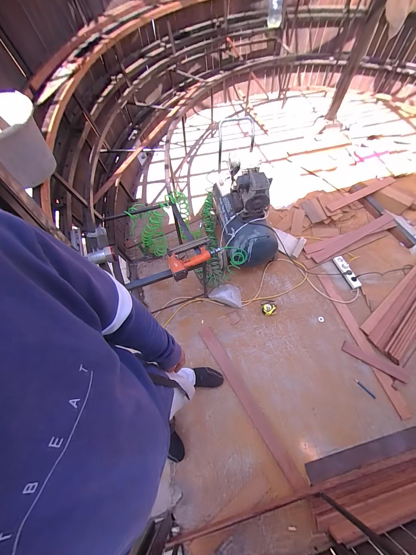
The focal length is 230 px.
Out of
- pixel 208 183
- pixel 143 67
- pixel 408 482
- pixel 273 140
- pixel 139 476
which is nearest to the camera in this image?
pixel 139 476

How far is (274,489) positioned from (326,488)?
0.211m

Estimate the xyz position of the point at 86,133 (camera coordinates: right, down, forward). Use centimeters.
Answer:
(-73.8, -87.4, 142.0)

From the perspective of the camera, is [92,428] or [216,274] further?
[216,274]

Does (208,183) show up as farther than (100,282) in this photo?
Yes

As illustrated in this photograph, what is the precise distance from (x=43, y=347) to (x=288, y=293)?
56.52 inches

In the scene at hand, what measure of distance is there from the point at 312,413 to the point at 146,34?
2.791 m

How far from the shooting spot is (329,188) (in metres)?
2.019

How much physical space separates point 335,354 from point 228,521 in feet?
2.993

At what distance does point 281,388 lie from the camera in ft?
3.969

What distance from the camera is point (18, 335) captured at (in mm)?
188

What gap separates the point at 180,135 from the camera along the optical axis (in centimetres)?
229.4

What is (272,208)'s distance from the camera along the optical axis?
1.825 metres

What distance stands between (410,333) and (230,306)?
103.7cm

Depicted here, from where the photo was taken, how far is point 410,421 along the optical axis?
3.753 ft

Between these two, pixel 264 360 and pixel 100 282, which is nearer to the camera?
pixel 100 282

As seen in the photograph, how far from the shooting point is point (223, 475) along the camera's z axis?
106.1 cm

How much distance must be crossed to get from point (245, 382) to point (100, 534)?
106.7 cm

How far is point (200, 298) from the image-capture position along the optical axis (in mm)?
1431

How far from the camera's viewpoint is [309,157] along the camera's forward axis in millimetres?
2209

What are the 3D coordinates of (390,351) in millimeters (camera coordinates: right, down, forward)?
(1012, 412, 1294)

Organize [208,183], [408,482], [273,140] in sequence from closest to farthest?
[408,482] < [208,183] < [273,140]

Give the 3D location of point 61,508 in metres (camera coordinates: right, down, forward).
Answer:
(-0.124, 0.196, 0.198)
